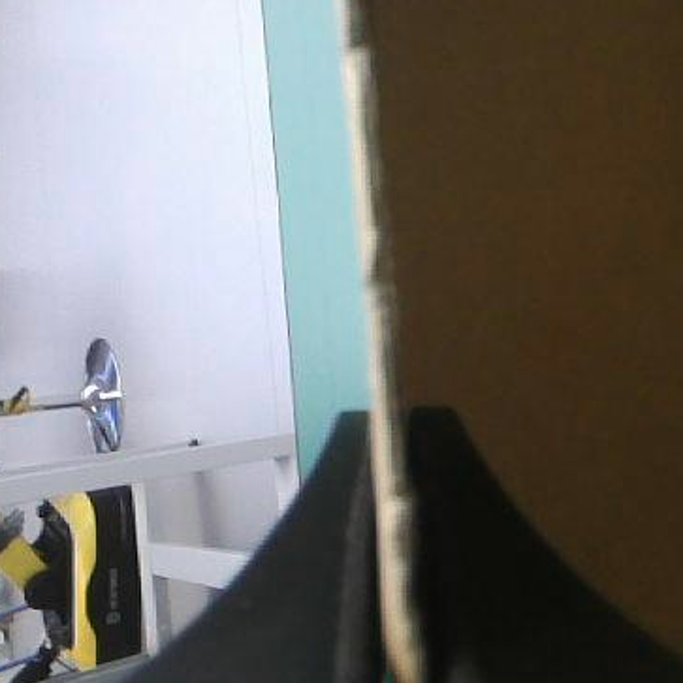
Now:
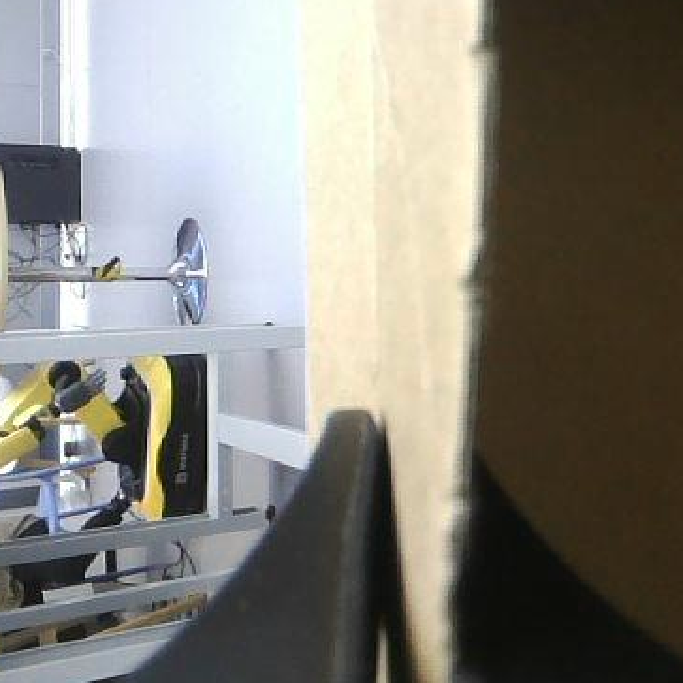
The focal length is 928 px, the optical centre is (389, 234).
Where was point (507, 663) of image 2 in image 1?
on the gripper
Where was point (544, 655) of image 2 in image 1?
on the gripper
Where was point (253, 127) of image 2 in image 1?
[160, 238]
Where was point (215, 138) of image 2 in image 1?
[121, 252]
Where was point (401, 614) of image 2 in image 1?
on the gripper
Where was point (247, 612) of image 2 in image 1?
on the gripper
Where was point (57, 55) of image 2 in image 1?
out of view
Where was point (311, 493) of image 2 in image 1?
on the gripper
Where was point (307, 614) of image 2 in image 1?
on the gripper
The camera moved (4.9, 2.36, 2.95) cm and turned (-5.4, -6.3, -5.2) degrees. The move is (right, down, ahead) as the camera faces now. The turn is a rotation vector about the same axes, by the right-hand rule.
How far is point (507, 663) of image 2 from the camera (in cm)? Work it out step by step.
Match in image 1: it moves with the camera, so can't triangulate
Depth ≈ 6.5 cm
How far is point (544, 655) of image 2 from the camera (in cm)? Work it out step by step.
Match in image 1: it moves with the camera, so can't triangulate
Depth ≈ 6.7 cm
